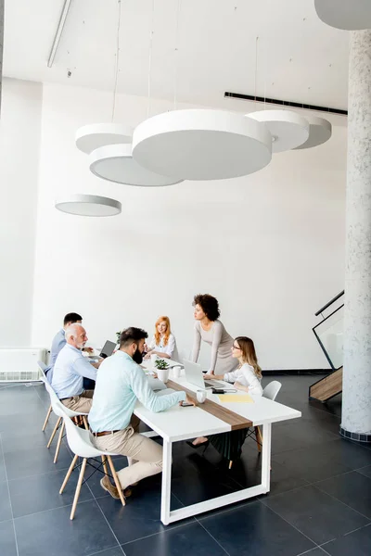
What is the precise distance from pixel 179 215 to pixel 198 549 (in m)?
5.83

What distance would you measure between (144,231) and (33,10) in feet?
12.0

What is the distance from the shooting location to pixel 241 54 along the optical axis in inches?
230

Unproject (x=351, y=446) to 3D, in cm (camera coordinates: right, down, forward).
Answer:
(187, 190, 441)

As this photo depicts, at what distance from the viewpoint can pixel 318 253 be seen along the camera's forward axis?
27.3 ft

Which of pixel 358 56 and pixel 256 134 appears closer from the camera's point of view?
pixel 256 134

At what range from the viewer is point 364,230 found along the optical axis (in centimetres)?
467

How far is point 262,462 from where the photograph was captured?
3.20m

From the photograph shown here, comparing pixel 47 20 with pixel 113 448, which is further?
pixel 47 20

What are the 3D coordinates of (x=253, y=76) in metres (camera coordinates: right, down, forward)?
(1.13, -3.35, 6.48)

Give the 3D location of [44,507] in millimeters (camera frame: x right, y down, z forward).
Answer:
(-1067, 1731, 2943)

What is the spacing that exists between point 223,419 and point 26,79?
661 centimetres

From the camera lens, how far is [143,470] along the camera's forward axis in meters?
3.05

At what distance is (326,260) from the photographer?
330 inches

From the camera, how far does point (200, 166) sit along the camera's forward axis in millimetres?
2859

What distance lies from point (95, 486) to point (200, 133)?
9.49ft

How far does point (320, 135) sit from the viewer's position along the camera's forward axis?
5121 millimetres

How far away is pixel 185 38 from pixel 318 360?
256 inches

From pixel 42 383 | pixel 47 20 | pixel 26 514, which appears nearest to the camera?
pixel 26 514

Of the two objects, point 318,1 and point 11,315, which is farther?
point 11,315

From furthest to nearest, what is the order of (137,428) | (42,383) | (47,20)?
(42,383) → (47,20) → (137,428)

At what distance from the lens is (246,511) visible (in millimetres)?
2955

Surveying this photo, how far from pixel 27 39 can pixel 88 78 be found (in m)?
1.23
